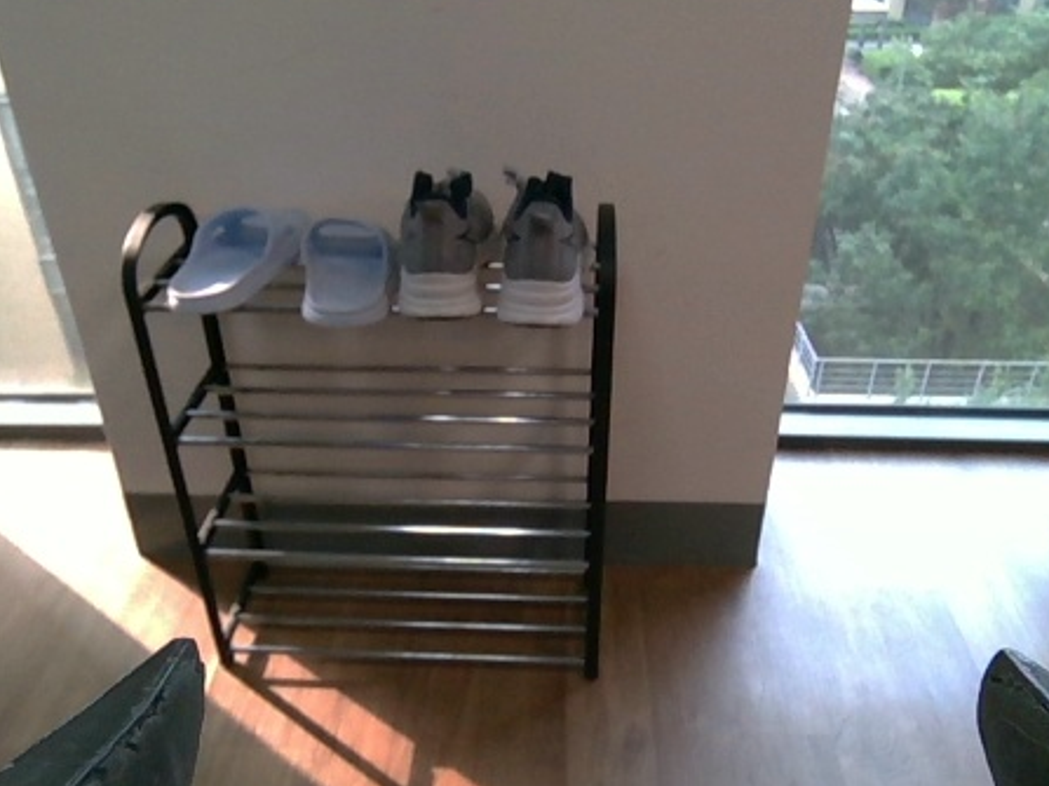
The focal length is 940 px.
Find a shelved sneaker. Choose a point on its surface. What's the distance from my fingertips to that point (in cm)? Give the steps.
Where the fingertips would meet: at (590, 674), depth: about 10.0 cm
Shelved sneaker: at (447, 219), depth: about 93.2 cm
Ahead = object depth - fingertip depth = 93.2 - 10.0 = 83.2 cm
Right of the fingertips: about -7.7 cm
Down from the fingertips: about -26.7 cm
Total distance = sqrt(ahead^2 + right^2 + down^2) = sqrt(83.2^2 + (-7.7)^2 + (-26.7)^2) = 87.7 cm
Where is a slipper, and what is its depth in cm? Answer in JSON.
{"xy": [242, 247], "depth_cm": 95.2}
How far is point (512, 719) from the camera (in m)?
1.08
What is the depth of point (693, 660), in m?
1.16
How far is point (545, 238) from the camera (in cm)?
92.7
